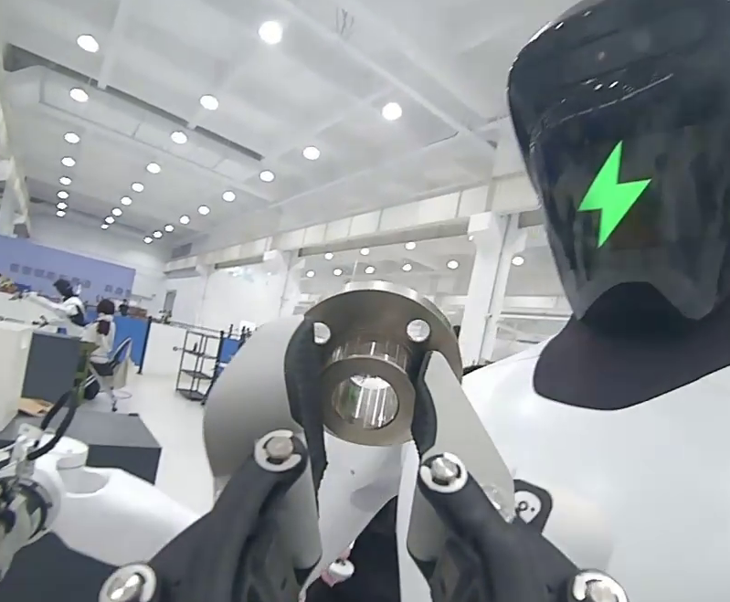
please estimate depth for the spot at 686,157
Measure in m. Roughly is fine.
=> The distance from the camera to the spot at 686,157 is 0.3 metres.
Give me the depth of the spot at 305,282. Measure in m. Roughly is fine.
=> In this image, the depth of the spot at 305,282 is roughly 7.3 metres.
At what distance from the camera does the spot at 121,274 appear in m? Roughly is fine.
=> The distance from the camera to the spot at 121,274 is 6.9 metres.
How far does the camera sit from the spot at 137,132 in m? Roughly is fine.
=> By my estimate, the spot at 137,132 is 6.2 metres from the camera.
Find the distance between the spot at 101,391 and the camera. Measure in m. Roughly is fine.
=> Measured from the camera, the spot at 101,391 is 4.1 metres away.
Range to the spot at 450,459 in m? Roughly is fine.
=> From the lens, the spot at 450,459 is about 0.1 metres away.
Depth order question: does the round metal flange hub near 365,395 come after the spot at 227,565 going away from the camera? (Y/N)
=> Y
